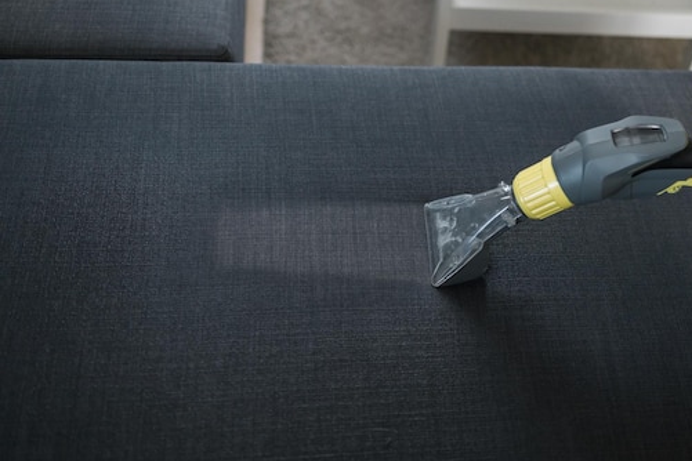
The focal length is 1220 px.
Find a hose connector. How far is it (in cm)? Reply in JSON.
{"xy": [540, 191], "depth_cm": 123.2}
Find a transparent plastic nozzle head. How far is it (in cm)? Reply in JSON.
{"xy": [467, 232], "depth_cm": 131.1}
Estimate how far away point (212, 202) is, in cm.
136.6
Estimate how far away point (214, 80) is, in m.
1.476
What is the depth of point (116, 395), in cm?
122.7
